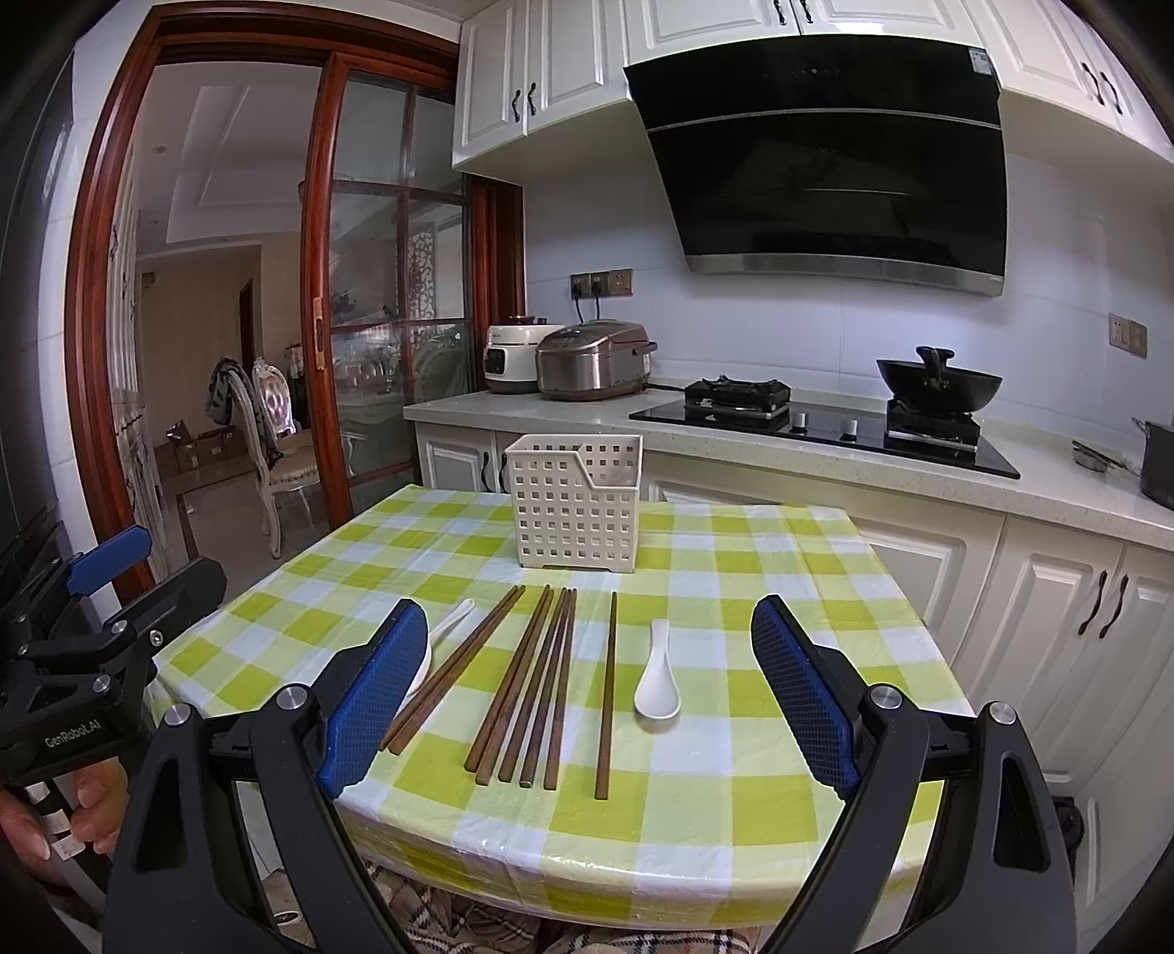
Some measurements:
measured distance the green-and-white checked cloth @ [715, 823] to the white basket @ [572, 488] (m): 0.362
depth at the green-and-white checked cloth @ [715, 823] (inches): 8.5
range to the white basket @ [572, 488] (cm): 49.8
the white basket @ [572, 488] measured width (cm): 14.0
